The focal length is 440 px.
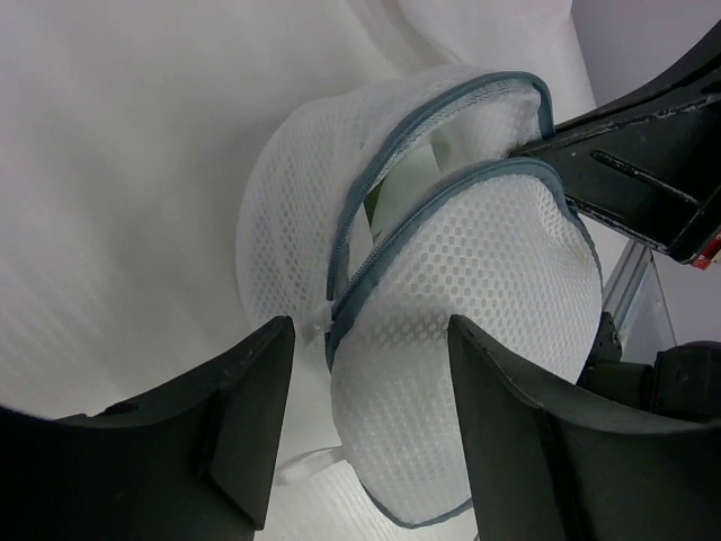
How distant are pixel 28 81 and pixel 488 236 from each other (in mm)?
189

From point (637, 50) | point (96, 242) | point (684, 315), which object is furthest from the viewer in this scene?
point (684, 315)

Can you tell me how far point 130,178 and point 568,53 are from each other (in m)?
0.521

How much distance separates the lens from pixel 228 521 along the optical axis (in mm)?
84

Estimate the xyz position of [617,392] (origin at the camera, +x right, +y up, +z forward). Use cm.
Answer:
(26.1, -12.6, 45.2)

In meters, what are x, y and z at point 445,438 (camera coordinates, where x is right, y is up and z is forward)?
(0.029, -0.061, 0.160)

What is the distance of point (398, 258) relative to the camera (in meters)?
0.140

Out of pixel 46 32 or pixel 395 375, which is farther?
pixel 46 32

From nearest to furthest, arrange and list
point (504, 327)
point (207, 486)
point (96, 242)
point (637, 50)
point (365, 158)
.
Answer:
point (207, 486)
point (365, 158)
point (504, 327)
point (96, 242)
point (637, 50)

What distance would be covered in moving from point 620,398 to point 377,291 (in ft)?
1.380

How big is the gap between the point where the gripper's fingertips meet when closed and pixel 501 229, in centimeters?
5.9

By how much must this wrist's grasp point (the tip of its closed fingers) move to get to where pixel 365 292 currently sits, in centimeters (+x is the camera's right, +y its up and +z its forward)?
(-0.1, 1.2, -0.9)

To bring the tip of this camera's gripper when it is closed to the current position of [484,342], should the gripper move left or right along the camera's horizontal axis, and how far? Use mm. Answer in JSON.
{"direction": "right", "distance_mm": 30}

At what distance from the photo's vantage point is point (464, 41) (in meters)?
0.310

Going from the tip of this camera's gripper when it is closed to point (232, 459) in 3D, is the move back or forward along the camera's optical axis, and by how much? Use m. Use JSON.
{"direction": "back", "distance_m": 0.063}

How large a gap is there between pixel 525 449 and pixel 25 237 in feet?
0.628

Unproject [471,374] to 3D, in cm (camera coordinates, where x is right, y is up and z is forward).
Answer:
(2.7, -2.7, 11.4)

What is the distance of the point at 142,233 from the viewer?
198mm

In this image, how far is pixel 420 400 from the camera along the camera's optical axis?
15.2cm

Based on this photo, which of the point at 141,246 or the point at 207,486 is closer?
the point at 207,486

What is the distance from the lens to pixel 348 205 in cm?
13.7

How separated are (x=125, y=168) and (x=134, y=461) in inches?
6.97

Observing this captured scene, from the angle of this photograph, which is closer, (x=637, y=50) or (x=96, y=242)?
(x=96, y=242)

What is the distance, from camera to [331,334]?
145mm

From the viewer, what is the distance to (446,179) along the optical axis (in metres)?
0.147

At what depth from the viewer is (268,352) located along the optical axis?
0.115 meters

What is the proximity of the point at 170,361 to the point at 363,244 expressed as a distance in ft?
0.391
